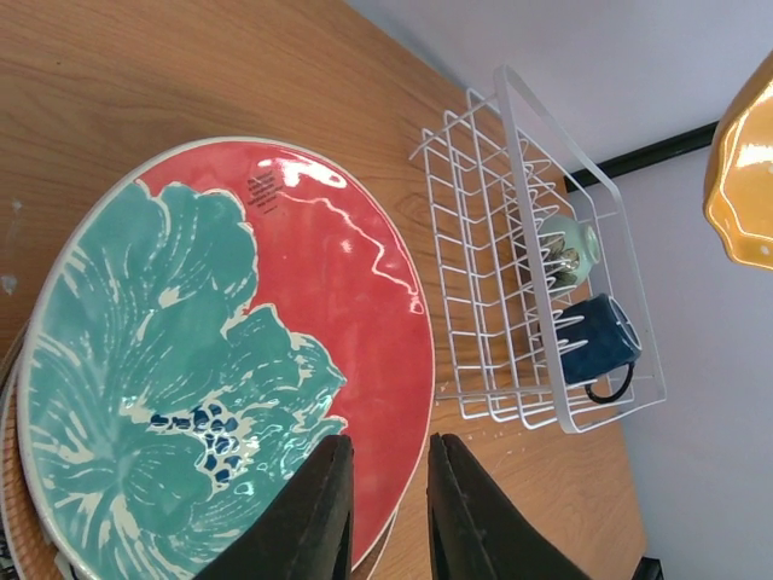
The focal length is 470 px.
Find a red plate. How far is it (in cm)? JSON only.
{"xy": [339, 277], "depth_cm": 26.7}
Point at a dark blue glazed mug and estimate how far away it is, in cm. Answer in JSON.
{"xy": [612, 347], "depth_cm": 51.3}
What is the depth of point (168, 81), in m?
0.269
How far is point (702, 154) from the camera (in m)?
0.850
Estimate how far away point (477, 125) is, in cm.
63.0
